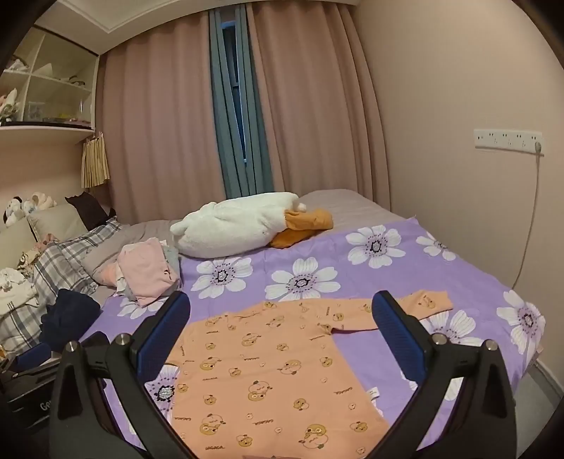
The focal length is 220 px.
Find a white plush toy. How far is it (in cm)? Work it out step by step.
Location: (226, 228)
Edge pixels: (234, 198), (243, 252)
Apparent size = √((243 - 234)² + (252 - 198)²) = 55 px
Real size ≈ 21.5 cm
Depth = focal length · real size / apparent size = 220 · 21.5 / 55 = 86.0 cm
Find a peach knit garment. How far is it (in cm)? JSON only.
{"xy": [267, 385], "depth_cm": 31.1}
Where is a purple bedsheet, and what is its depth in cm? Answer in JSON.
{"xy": [400, 258], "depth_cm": 67.0}
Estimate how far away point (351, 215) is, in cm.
106.8
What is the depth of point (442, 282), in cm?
48.2
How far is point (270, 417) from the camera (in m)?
0.245
